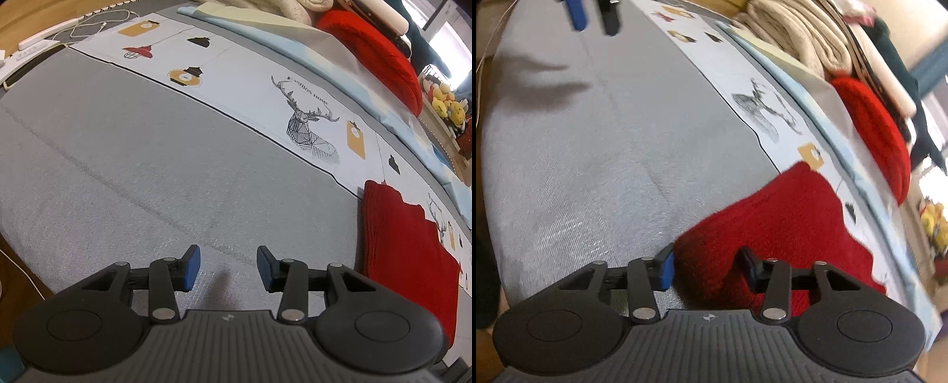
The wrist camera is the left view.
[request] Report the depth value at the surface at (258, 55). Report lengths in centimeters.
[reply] about 49.8 cm
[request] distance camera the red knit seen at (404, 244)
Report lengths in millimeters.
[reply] about 292 mm
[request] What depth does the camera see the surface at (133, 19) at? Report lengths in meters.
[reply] about 0.432 m
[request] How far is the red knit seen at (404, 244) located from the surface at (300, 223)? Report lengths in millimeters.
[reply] about 220 mm
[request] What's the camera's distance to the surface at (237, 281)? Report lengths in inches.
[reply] about 8.9 in
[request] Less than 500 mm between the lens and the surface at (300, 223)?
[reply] yes
